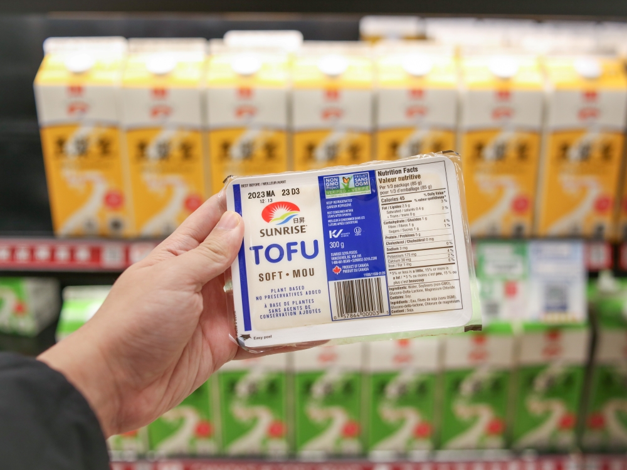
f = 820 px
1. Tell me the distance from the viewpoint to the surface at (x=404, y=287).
66.8 centimetres.
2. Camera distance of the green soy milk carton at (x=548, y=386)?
99.4 centimetres.
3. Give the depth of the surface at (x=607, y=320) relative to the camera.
98.1 centimetres.
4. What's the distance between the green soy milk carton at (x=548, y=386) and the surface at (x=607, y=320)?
10.6 centimetres.
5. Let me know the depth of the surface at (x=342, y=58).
91.0 centimetres.
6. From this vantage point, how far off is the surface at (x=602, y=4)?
84.5 centimetres.
